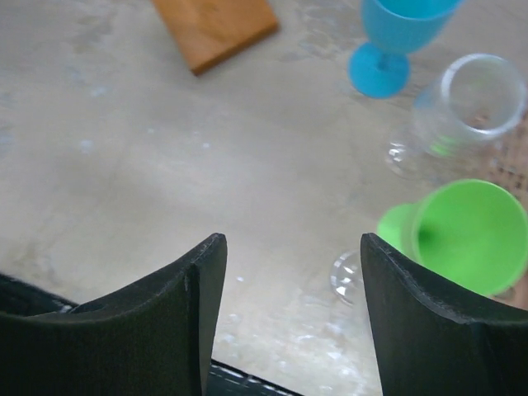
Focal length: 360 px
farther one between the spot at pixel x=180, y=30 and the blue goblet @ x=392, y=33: spot at pixel x=180, y=30
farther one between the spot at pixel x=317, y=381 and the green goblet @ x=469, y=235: spot at pixel x=317, y=381
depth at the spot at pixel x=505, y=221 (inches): 10
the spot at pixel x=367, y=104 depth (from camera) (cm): 42
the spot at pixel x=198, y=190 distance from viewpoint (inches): 17
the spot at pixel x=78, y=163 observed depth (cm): 46
